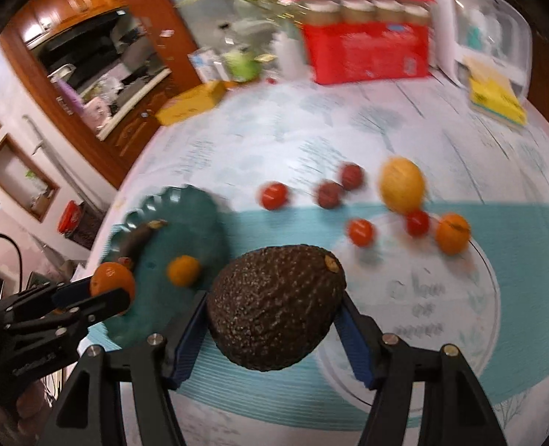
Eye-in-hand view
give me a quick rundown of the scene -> A black gripper is over a patterned tablecloth, with a dark, bumpy avocado-like item between its fingers. Small round fruit-like items are scattered on the table, and a green bowl on the left holds a few more. Jars and other household items sit at the back.
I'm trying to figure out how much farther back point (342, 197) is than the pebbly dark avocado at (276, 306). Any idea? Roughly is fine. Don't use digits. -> Six inches.
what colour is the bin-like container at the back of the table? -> It's red.
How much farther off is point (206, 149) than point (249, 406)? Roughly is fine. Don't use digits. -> Nine inches.
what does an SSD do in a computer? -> It stores data long term on flash memory, with no moving parts.
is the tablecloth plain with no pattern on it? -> No, the tablecloth has a printed pattern on it.
